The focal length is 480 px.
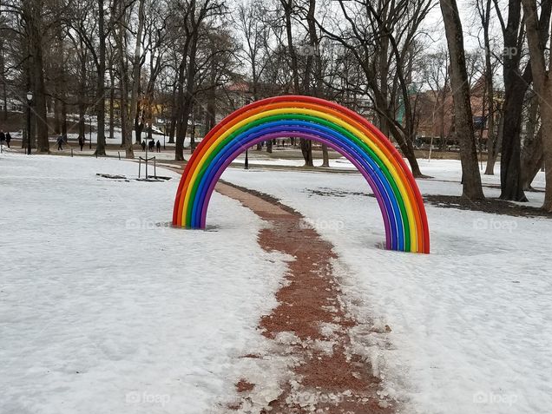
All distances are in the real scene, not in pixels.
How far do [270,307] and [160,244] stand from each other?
3094mm

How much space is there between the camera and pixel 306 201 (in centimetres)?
1422

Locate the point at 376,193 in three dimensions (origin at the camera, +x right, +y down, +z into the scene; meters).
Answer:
(1.74, -0.23, 8.27)

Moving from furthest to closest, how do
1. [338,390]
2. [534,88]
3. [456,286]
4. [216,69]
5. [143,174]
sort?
[216,69] → [143,174] → [534,88] → [456,286] → [338,390]

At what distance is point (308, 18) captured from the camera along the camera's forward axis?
912 inches

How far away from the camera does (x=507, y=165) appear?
1640 cm

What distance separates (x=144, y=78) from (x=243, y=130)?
5354 cm

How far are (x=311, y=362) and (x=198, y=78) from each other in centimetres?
4395

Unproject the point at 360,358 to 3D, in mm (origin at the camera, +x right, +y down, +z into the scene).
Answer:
(710, 1267, 4028)

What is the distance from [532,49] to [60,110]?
182 ft

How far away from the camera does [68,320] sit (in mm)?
4391

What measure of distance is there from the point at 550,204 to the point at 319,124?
8.99 metres

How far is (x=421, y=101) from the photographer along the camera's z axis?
216 ft

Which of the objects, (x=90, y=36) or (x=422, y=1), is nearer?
(x=422, y=1)

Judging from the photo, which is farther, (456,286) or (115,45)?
(115,45)

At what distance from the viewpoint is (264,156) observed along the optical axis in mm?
46361

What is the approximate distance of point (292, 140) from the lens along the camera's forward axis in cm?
7801

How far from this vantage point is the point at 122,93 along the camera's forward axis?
36.1m

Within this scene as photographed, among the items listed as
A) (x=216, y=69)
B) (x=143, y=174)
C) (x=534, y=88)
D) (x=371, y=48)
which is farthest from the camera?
(x=216, y=69)

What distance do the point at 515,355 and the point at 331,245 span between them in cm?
448

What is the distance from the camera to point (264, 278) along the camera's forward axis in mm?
6143

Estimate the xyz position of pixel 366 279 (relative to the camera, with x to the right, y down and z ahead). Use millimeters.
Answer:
(1175, 940, 6206)
